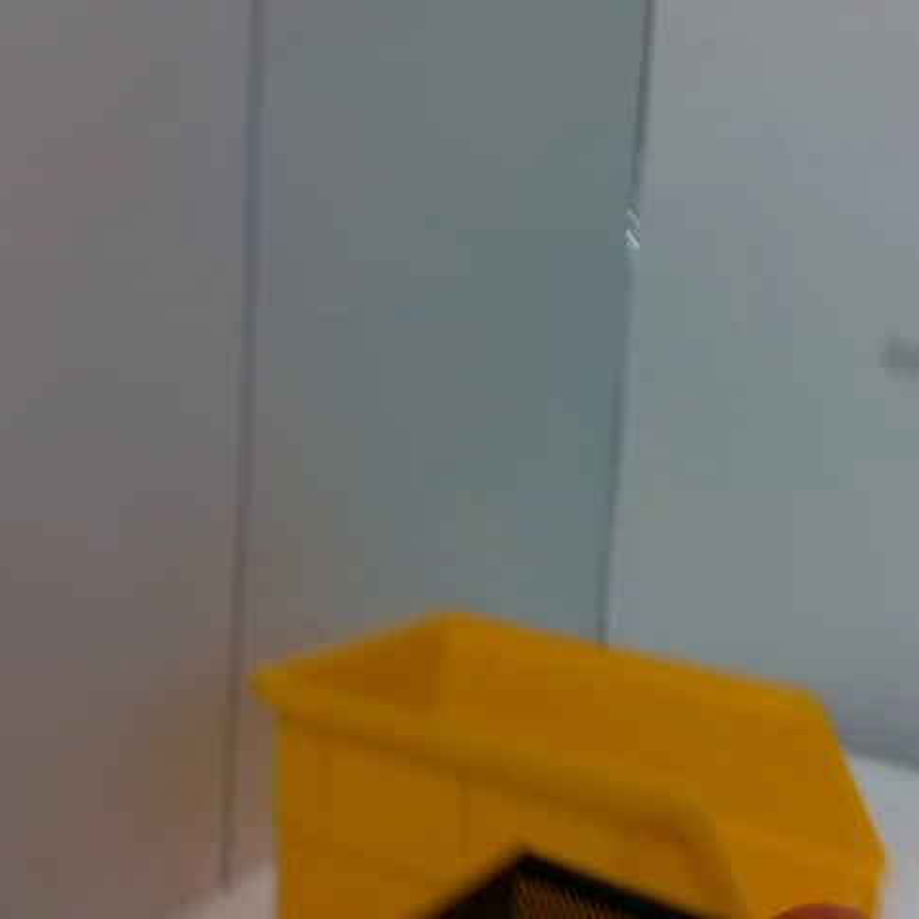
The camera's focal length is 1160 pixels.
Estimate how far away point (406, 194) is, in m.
0.610
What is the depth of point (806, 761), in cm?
48.7
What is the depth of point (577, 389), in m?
0.820
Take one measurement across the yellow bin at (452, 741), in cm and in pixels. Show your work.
True span: about 22.9 cm
Edge pixels: (276, 765), (843, 765)
Span in pixels = 843 - 276 = 567 px
